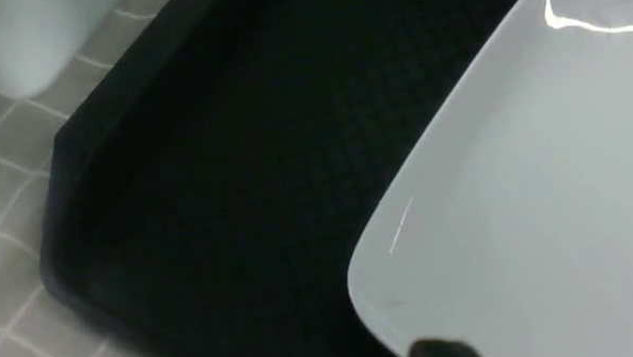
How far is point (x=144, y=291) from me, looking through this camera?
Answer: About 447 mm.
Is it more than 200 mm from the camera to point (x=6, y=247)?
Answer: Yes.
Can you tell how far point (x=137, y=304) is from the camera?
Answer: Roughly 444 mm.
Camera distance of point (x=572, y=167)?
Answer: Looks like 448 mm.
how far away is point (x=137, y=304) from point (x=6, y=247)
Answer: Roughly 84 mm.
